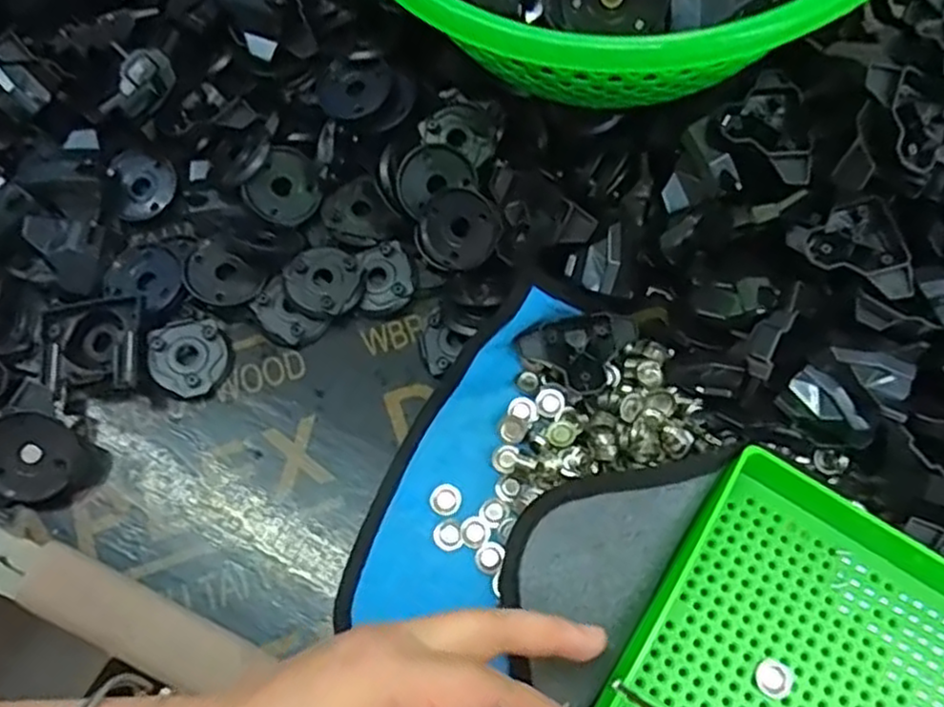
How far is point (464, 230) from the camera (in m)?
0.379
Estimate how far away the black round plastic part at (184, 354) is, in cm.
37.1
